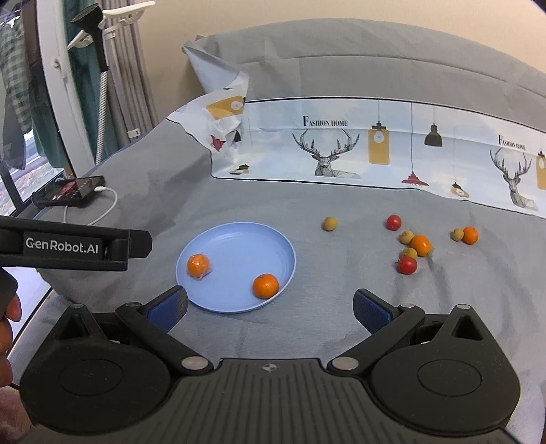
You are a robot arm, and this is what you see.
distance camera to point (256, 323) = 34 centimetres
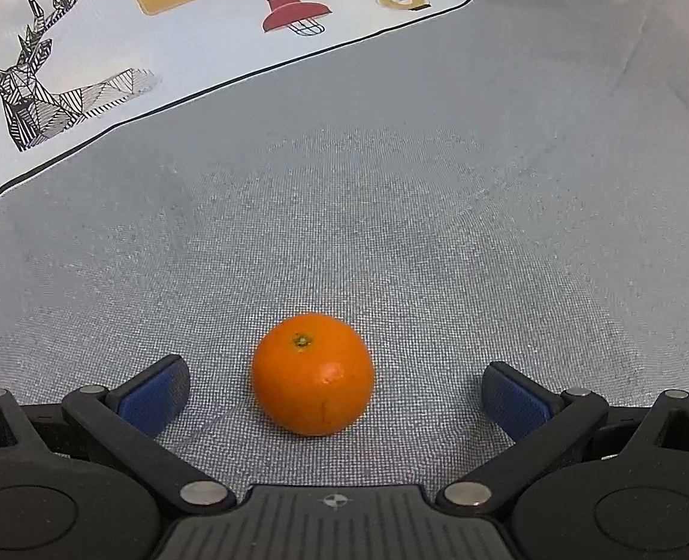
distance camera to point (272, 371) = 12 centimetres
